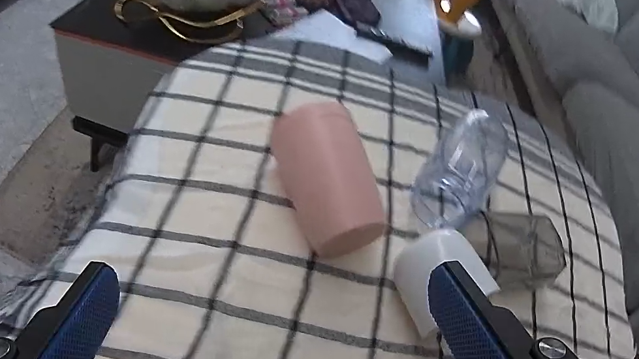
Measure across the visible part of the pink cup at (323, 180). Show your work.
True span ≈ 6.7 cm
Opposite edges: (287, 195), (368, 162)
Apparent span = sqrt((368 - 287)^2 + (195 - 162)^2) = 87 px
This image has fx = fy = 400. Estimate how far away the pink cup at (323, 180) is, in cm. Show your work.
Depth = focal length * true span / apparent span = 400 * 6.7 / 87 = 30.8 cm
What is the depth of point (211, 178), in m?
0.341
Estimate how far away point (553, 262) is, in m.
0.286
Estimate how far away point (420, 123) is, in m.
0.442
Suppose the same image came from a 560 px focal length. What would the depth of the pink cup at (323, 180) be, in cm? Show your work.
Depth = focal length * true span / apparent span = 560 * 6.7 / 87 = 43.1 cm
